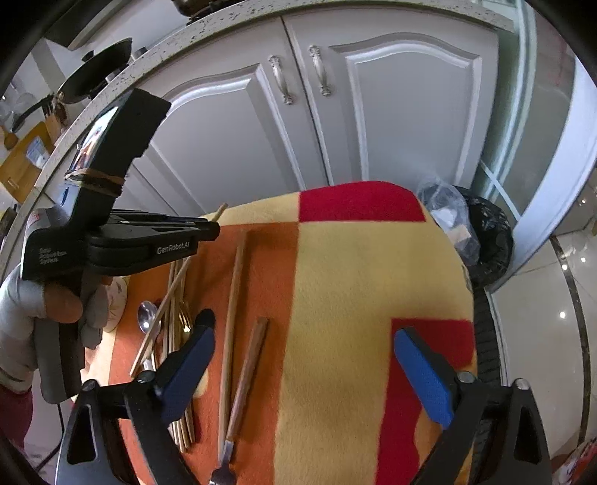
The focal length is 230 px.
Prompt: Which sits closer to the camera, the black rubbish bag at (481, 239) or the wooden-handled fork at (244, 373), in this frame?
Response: The wooden-handled fork

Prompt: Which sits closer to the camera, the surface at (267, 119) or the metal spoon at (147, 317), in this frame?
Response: The metal spoon at (147, 317)

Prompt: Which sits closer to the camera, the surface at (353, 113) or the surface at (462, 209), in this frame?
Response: The surface at (353, 113)

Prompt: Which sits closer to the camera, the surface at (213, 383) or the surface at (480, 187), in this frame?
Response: The surface at (213, 383)

